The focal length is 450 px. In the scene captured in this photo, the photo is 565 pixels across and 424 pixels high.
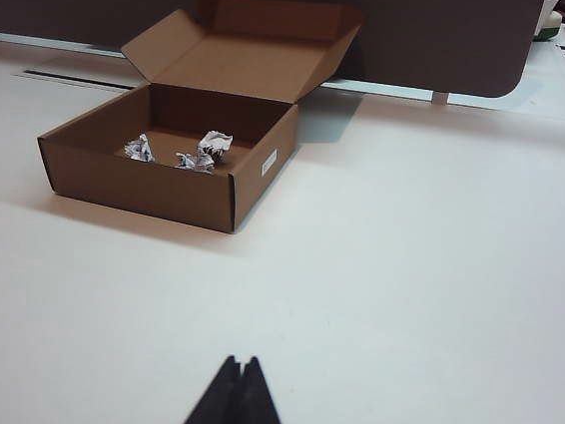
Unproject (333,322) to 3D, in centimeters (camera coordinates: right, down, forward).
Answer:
(3.8, 8.2, 33.7)

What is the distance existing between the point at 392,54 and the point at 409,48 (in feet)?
0.085

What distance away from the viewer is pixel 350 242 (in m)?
0.414

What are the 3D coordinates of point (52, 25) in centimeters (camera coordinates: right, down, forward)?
(-45.0, -36.6, 88.9)

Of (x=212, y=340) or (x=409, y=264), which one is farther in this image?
(x=409, y=264)

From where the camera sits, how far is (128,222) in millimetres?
436

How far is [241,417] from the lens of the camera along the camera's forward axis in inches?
3.40

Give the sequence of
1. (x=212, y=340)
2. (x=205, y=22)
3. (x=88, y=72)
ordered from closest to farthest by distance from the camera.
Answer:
(x=212, y=340)
(x=205, y=22)
(x=88, y=72)

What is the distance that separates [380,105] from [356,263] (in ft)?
1.247

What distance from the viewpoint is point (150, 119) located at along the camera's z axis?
1.959ft

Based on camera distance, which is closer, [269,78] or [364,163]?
[364,163]

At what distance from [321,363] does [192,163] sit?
0.863ft

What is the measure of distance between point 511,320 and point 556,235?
13.6 cm

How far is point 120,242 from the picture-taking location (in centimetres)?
41.1

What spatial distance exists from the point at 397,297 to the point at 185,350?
6.52 inches

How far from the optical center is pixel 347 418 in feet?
0.906

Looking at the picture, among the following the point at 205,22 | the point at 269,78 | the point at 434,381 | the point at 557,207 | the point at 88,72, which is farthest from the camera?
the point at 88,72

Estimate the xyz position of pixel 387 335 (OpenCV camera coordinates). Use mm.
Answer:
(75, 89, 327)

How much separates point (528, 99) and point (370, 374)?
1.997 ft

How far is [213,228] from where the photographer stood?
0.427 metres

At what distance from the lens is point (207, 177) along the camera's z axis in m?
0.393

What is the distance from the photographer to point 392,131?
616 millimetres

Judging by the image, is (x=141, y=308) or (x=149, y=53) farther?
(x=149, y=53)
